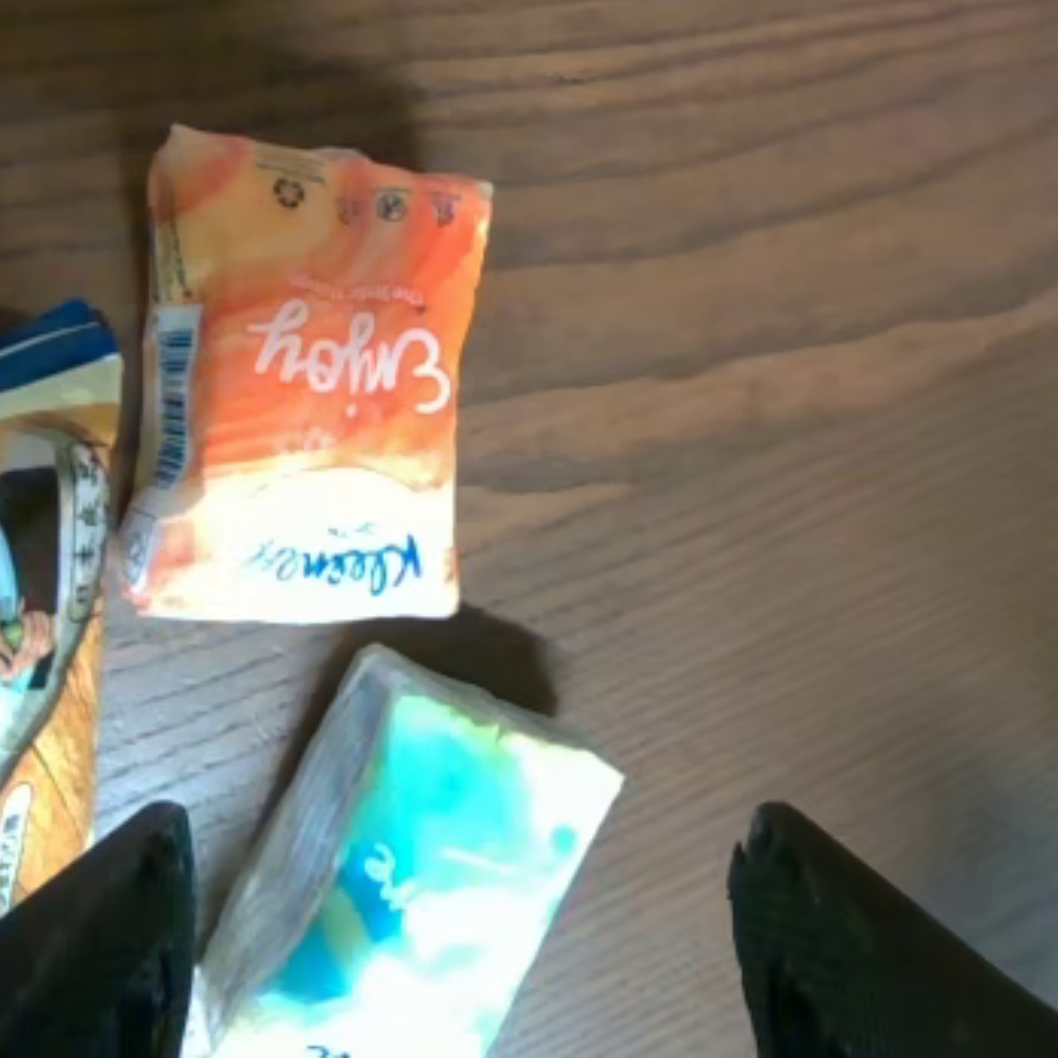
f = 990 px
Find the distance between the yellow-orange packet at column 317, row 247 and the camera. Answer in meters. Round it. around 0.14m
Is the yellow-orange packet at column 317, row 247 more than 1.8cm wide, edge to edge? yes
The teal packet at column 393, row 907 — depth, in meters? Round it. around 0.16m
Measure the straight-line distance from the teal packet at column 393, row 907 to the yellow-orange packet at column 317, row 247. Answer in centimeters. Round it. around 11cm
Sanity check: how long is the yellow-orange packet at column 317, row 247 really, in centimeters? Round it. around 7cm
